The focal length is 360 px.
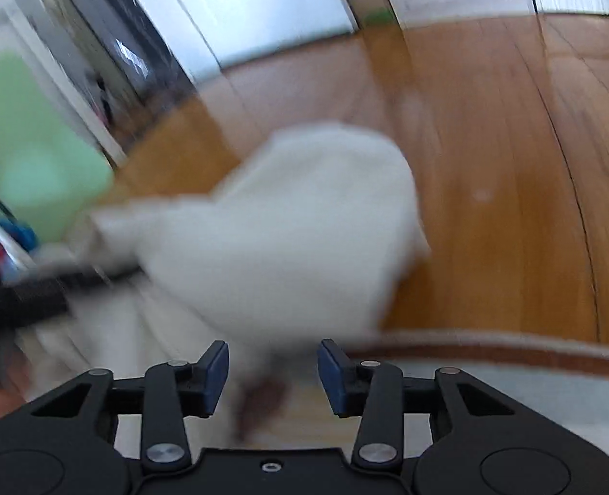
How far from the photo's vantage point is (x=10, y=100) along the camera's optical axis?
0.749 metres

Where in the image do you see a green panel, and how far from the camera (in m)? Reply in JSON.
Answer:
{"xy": [34, 159], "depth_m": 0.825}

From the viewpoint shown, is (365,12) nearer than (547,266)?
No

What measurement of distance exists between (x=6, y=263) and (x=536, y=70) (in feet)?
3.538

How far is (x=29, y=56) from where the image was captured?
81.7 centimetres

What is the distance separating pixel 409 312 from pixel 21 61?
1253mm

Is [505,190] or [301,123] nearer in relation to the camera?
[505,190]

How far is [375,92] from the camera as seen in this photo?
56.6 centimetres

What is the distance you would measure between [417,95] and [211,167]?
35.6cm

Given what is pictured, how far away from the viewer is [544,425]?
5.8 cm

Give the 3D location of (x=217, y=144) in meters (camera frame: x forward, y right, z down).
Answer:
(0.674, -0.166, -0.202)

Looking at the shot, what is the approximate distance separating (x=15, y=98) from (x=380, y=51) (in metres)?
1.028

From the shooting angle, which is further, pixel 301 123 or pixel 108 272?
pixel 301 123

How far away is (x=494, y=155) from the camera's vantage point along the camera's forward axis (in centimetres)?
33.9

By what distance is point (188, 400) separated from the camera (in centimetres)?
9.0

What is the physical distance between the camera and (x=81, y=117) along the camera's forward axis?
3.340 ft

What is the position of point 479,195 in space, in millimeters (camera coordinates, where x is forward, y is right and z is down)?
(309, 164, -50)

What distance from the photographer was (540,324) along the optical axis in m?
0.207
